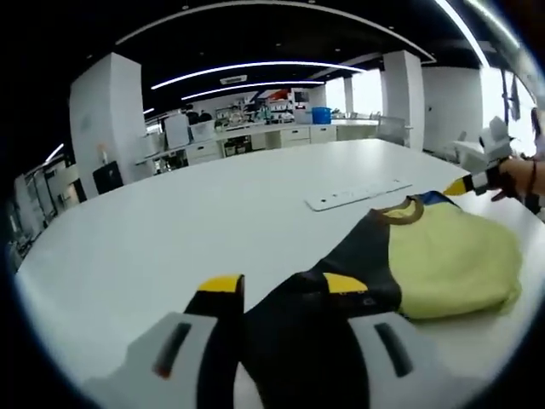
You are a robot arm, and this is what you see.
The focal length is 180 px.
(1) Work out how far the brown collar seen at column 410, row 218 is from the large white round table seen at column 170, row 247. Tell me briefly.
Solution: Around 42.2 cm.
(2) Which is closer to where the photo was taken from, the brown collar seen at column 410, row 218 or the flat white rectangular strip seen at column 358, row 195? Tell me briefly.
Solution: Going with the brown collar.
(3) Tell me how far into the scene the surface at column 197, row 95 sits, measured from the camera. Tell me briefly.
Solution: 532.6 cm.
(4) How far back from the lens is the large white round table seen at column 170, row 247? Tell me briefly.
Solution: Depth: 26.4 cm.
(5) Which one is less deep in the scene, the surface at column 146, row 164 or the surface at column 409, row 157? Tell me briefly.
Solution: The surface at column 409, row 157, it seems.
